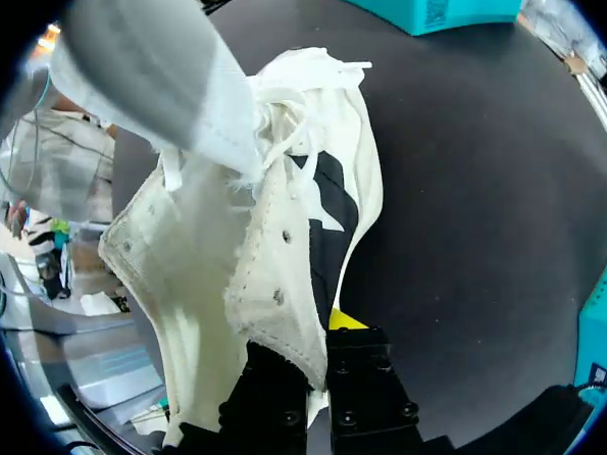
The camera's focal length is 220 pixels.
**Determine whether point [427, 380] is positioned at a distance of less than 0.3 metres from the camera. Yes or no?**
yes

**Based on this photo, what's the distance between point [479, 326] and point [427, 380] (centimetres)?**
~6.9 centimetres

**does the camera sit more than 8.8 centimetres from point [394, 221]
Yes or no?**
yes

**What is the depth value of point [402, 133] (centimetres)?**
~16.6 centimetres

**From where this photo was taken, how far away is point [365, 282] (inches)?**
~6.6 inches

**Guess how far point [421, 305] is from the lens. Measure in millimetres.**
~150 millimetres

